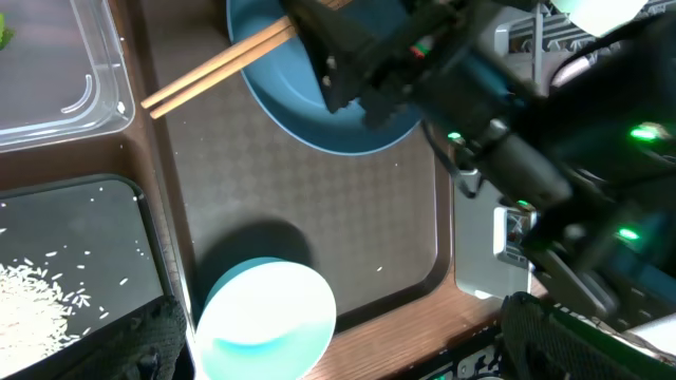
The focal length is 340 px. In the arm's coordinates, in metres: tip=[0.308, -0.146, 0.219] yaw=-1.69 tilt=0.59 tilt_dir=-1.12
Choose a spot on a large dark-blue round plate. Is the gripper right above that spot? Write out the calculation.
Large dark-blue round plate: pixel (280, 79)
Where the gripper would land: (208, 193)
Offset right in the image ~ 0.063 m
Offset up in the image ~ 0.097 m
Image right, in the arm's axes = (cos(yaw), sin(yaw)) = (cos(-1.69), sin(-1.69)) = (-0.119, -0.993)
Image up, in the arm's axes = (-sin(yaw), cos(yaw)) = (0.993, -0.119)
Move = offset right * image right + offset up * image up = 0.063 * (-0.119, -0.993) + 0.097 * (0.993, -0.119) = (0.089, -0.074) m
Goal = tip + move = (0.308, -0.146) + (0.089, -0.074) = (0.397, -0.220) m
Length of the move = sqrt(0.089**2 + (-0.074)**2) = 0.116 m
Lined up (within 0.02 m)? 0.116 >= 0.02, so no
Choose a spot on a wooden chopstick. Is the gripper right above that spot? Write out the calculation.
Wooden chopstick: pixel (240, 59)
Where the gripper would land: (208, 193)
Offset right in the image ~ 0.015 m
Offset up in the image ~ 0.100 m
Image right, in the arm's axes = (cos(yaw), sin(yaw)) = (cos(-1.69), sin(-1.69)) = (-0.119, -0.993)
Image up, in the arm's axes = (-sin(yaw), cos(yaw)) = (0.993, -0.119)
Move = offset right * image right + offset up * image up = 0.015 * (-0.119, -0.993) + 0.100 * (0.993, -0.119) = (0.098, -0.027) m
Goal = tip + move = (0.308, -0.146) + (0.098, -0.027) = (0.406, -0.173) m
Length of the move = sqrt(0.098**2 + (-0.027)**2) = 0.102 m
Lined up (within 0.02 m)? 0.102 >= 0.02, so no
